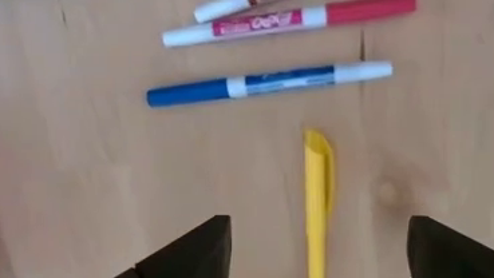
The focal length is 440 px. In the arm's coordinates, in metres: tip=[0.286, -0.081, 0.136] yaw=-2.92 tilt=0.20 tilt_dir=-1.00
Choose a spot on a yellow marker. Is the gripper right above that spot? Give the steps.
Yellow marker: pixel (319, 150)
Where the gripper would land: (318, 159)
Error right in the image ≈ 0.000 m
Error up in the image ≈ 0.004 m
Image right, in the arm's axes = (cos(yaw), sin(yaw)) = (cos(-2.92), sin(-2.92)) = (-0.976, -0.220)
Image up, in the arm's axes = (-sin(yaw), cos(yaw)) = (0.220, -0.976)
Move = error right * image right + error up * image up = 0.000 * (-0.976, -0.220) + 0.004 * (0.220, -0.976) = (0.001, -0.004) m
New position = tip + move = (0.286, -0.081) + (0.001, -0.004) = (0.287, -0.085) m
Length of the move = sqrt(0.001^2 + (-0.004)^2) = 0.004 m
Lined up (within 0.02 m)? 0.004 < 0.02, so yes
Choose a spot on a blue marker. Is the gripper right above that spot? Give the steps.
Blue marker: pixel (241, 86)
Where the gripper would land: (318, 159)
Error right in the image ≈ -0.041 m
Error up in the image ≈ 0.039 m
Image right, in the arm's axes = (cos(yaw), sin(yaw)) = (cos(-2.92), sin(-2.92)) = (-0.976, -0.220)
Image up, in the arm's axes = (-sin(yaw), cos(yaw)) = (0.220, -0.976)
Move = error right * image right + error up * image up = -0.041 * (-0.976, -0.220) + 0.039 * (0.220, -0.976) = (0.049, -0.029) m
New position = tip + move = (0.286, -0.081) + (0.049, -0.029) = (0.335, -0.110) m
Length of the move = sqrt(0.049^2 + (-0.029)^2) = 0.057 m
Lined up (within 0.02 m)? 0.057 >= 0.02, so no
